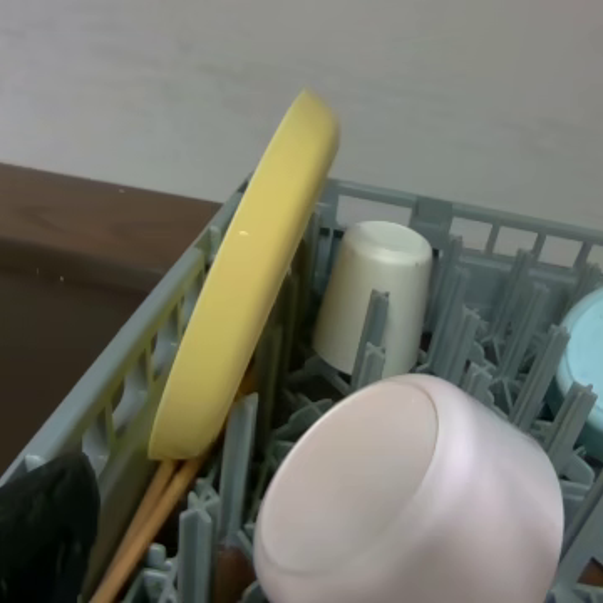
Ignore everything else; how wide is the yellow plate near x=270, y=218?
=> Around 2.4 cm across.
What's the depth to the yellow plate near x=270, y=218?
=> Roughly 17.9 cm.
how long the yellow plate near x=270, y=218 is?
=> Around 15.1 cm long.
